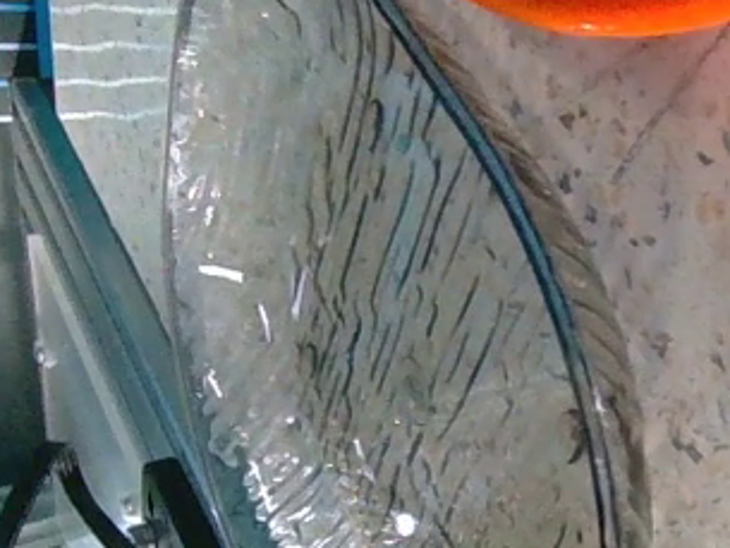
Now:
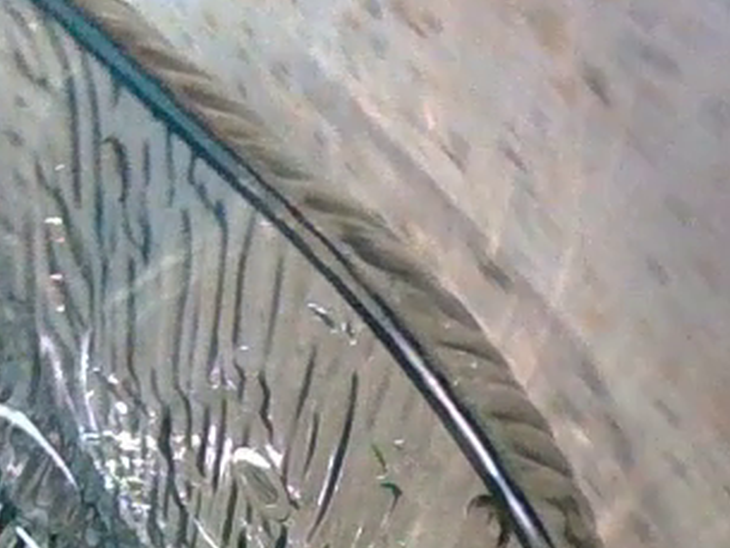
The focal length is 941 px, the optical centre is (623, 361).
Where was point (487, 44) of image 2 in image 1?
[702, 271]
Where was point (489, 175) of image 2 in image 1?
[691, 371]
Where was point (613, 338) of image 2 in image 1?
out of view
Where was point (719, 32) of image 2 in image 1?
out of view
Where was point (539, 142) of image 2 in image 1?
out of view
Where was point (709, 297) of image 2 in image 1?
out of view
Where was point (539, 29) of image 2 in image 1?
out of view
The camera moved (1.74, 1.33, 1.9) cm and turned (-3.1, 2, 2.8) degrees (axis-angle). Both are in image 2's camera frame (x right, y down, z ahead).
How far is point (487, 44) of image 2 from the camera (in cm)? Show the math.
Match in image 1: (702, 271)
Lens distortion: small
With the camera's turn undone = (702, 271) rotated by (3.1, -2, -2.8) degrees = (664, 217)
Parallax in x = 664 - 487 = 177 px
Pixels from centre = 664 - 623 = 41 px
Depth = (focal length * move right - pixels from centre * move ahead) / parallax = (941 * 1.74 - 41 * 1.9) / 177 = (1637.34 - 77.9) / 177 = 1559.44 / 177 = 8.8 cm
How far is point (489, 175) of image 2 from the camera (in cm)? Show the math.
Match in image 1: (691, 371)
Lens distortion: small
With the camera's turn undone = (691, 371) rotated by (3.1, -2, -2.8) degrees = (657, 318)
Parallax in x = 657 - 489 = 168 px
Pixels from centre = 657 - 623 = 34 px
Depth = (focal length * move right - pixels from centre * move ahead) / parallax = (941 * 1.74 - 34 * 1.9) / 168 = (1637.34 - 64.6) / 168 = 1572.74 / 168 = 9.4 cm
